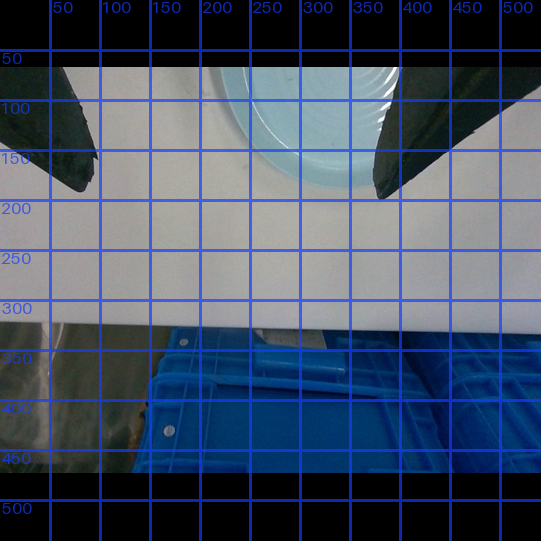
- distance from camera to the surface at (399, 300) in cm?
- 36.6 cm
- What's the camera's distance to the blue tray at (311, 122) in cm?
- 25.5 cm
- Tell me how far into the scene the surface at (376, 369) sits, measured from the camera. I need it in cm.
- 39.6 cm
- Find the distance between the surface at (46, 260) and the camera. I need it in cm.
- 32.7 cm
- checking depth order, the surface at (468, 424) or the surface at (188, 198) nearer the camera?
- The surface at (188, 198)
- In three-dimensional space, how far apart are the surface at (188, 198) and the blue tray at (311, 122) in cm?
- 11.8 cm
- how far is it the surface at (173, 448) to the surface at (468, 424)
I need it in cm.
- 28.9 cm
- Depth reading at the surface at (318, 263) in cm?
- 33.7 cm
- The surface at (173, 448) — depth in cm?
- 30.3 cm
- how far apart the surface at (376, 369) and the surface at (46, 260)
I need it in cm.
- 37.1 cm
